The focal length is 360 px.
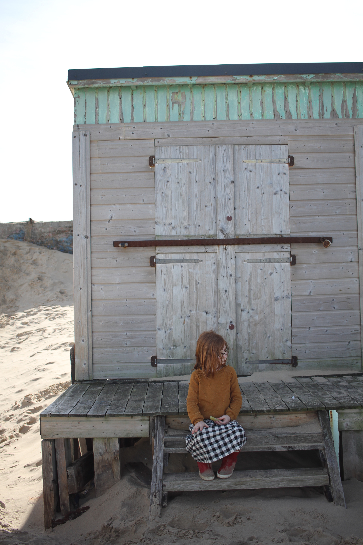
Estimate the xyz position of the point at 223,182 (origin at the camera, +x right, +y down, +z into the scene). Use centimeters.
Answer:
(44, -95, 384)

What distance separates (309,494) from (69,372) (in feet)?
14.8

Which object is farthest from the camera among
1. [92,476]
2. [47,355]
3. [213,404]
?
[47,355]

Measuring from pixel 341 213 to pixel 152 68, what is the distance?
250cm

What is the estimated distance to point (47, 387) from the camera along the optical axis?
5.71m

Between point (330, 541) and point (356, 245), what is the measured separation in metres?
2.76

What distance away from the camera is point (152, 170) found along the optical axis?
3.88m

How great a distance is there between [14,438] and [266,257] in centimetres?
377

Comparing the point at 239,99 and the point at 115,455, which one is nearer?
the point at 115,455

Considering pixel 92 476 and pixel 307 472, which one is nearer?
pixel 307 472

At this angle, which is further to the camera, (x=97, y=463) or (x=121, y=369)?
(x=121, y=369)

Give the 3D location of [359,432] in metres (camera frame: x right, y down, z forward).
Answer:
(1.51, 1.36, 3.11)

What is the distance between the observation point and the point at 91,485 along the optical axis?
3.22 m

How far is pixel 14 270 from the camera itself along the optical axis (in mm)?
12086

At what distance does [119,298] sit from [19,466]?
84.9 inches

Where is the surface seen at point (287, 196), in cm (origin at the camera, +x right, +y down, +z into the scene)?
(113, -81, 389)

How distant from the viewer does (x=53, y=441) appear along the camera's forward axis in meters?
3.02

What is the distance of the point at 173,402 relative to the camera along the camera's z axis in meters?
3.07

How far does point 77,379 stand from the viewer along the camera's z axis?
12.5ft

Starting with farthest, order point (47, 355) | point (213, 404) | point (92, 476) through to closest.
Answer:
point (47, 355)
point (92, 476)
point (213, 404)

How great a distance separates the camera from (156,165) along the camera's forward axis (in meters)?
3.87

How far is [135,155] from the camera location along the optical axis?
3.88 metres

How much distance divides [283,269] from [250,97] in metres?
1.87
